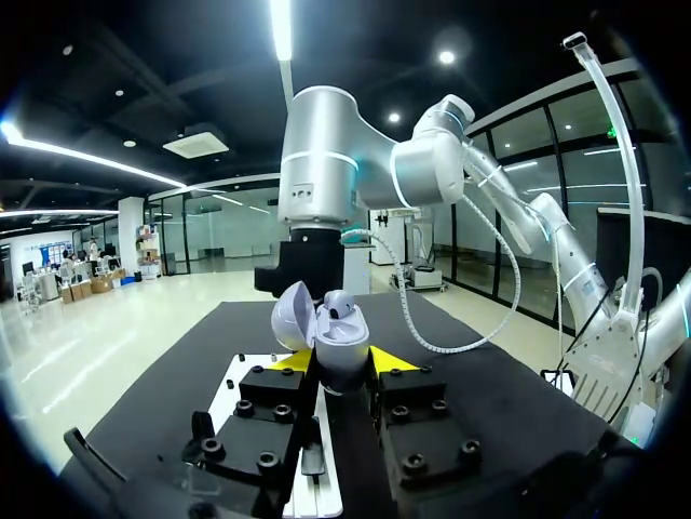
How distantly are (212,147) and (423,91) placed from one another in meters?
3.227

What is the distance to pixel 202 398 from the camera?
0.777 feet

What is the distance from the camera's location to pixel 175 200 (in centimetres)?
449.5

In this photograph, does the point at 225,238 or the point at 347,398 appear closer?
the point at 347,398

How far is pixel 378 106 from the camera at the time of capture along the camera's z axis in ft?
8.598

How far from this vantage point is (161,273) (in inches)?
170.80

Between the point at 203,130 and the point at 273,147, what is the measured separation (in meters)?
1.559

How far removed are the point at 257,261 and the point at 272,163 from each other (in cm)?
217.9

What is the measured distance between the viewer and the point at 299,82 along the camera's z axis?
197.5 centimetres

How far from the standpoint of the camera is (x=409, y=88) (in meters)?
2.133

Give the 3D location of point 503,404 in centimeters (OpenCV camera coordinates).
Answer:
(20.3, 18.5, 20.3)

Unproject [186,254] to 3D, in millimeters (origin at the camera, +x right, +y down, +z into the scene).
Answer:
(-4040, -219, 4601)

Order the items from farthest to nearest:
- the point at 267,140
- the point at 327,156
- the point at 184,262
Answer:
the point at 184,262
the point at 267,140
the point at 327,156

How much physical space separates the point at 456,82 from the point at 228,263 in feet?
17.802

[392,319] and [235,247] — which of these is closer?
[392,319]

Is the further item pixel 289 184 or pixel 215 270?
pixel 215 270

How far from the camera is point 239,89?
1871 millimetres

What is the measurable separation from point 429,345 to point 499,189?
0.465 meters

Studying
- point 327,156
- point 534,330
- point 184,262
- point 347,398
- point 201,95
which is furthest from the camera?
point 184,262

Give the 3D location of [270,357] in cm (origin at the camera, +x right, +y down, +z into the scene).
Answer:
(-14.1, 16.9, 36.8)

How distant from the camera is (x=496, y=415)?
0.189 meters

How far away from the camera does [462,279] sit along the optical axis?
3.257 metres

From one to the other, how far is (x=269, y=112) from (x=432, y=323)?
334.4cm
